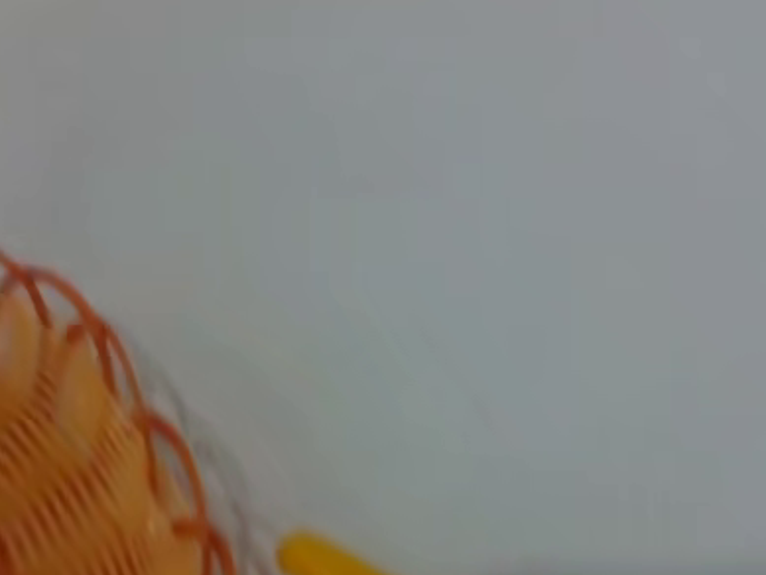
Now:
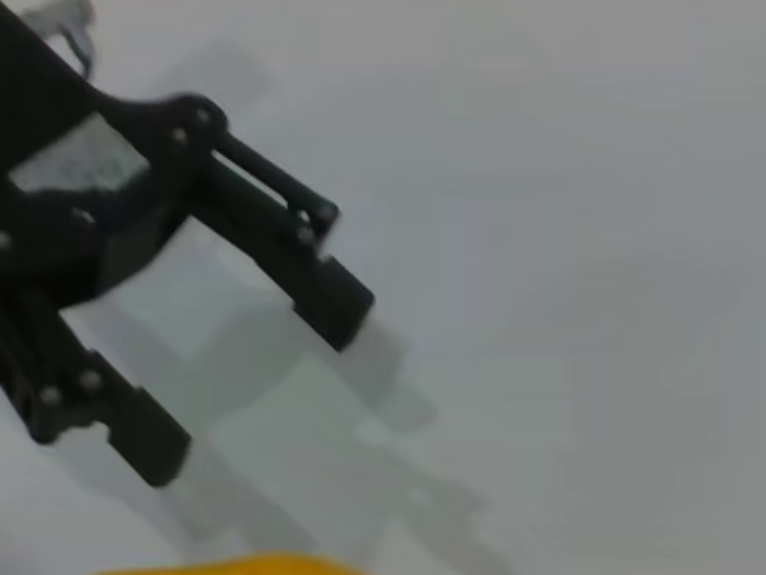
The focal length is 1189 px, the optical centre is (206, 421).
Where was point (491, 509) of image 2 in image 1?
out of view
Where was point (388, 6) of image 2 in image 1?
out of view
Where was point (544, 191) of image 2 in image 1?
out of view
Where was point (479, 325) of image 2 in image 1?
out of view
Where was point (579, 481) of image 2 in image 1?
out of view
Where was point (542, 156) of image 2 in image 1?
out of view
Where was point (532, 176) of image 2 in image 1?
out of view
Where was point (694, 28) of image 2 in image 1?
out of view
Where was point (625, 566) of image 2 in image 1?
out of view
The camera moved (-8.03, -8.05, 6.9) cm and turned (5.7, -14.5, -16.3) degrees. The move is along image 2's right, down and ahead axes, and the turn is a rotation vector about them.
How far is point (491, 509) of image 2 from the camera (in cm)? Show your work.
Match in image 1: out of view, so can't triangulate
Depth by eye ≈ 36.6 cm
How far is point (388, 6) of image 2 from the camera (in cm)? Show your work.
Match in image 1: out of view, so can't triangulate
Depth by eye ≈ 53.8 cm
